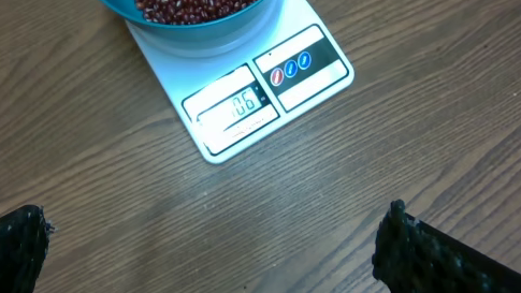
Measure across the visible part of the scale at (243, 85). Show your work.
Real span ≈ 15.2 cm
Opposite edges: (168, 97), (313, 10)
Span in the image = √((313 − 168)² + (97 − 10)²) = 169 px
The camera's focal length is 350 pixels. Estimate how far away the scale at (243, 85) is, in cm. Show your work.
Distance from the camera = focal length × real span / span in the image = 350 × 15.2 / 169 = 31.5 cm
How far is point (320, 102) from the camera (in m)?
0.31
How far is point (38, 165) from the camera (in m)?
0.32
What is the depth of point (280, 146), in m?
0.31
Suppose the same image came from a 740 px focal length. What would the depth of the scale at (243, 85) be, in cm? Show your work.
Distance from the camera = focal length × real span / span in the image = 740 × 15.2 / 169 = 66.6 cm
